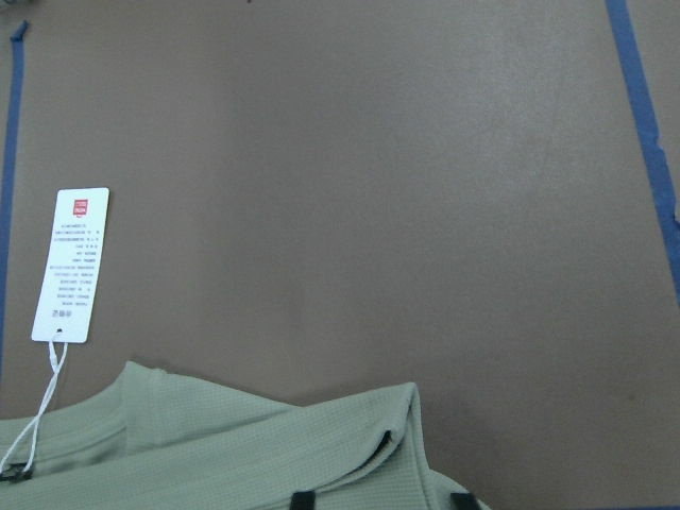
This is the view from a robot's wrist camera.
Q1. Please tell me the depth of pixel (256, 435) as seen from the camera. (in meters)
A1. 0.260 meters

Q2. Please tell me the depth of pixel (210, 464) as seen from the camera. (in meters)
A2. 0.261 meters

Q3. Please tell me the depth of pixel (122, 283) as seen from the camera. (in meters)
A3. 0.303 meters

